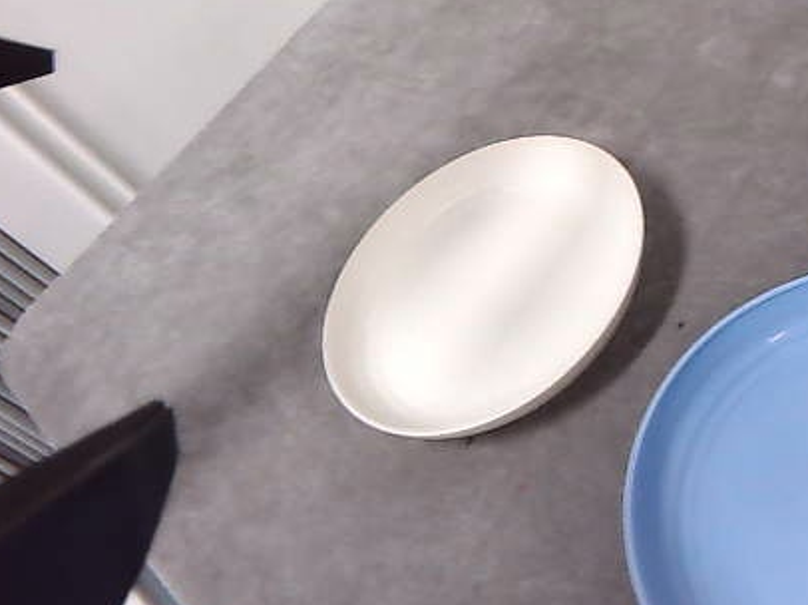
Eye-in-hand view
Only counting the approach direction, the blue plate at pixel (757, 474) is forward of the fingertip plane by 19.8 cm.
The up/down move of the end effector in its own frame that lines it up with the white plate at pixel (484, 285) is 15.1 cm down.
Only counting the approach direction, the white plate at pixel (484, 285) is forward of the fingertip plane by 35.6 cm.
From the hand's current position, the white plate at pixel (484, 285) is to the left.
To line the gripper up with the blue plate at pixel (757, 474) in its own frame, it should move 10.2 cm to the right and 16.0 cm down.
